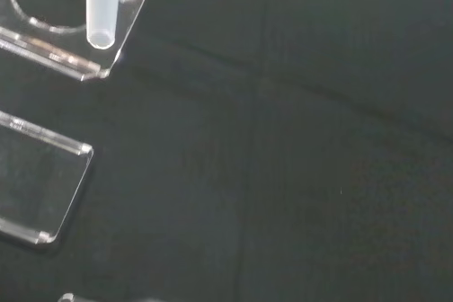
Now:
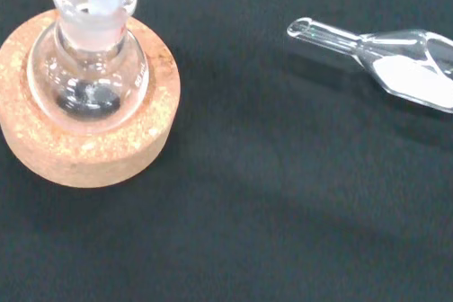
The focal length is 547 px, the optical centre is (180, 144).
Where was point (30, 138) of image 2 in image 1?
out of view
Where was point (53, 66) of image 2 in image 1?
out of view
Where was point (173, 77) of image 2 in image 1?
out of view
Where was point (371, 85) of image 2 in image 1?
out of view
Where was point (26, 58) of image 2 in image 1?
out of view
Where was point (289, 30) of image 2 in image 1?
out of view
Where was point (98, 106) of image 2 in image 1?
out of view
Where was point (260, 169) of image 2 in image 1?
out of view
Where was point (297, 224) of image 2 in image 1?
out of view
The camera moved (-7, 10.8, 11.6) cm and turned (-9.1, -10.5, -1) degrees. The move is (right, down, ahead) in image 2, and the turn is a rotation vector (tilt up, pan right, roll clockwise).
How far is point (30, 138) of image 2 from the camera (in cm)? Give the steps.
In image 1: out of view, so can't triangulate
Depth by eye: about 21.7 cm
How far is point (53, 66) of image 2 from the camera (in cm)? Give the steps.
In image 1: out of view, so can't triangulate
Depth by eye: about 21.8 cm
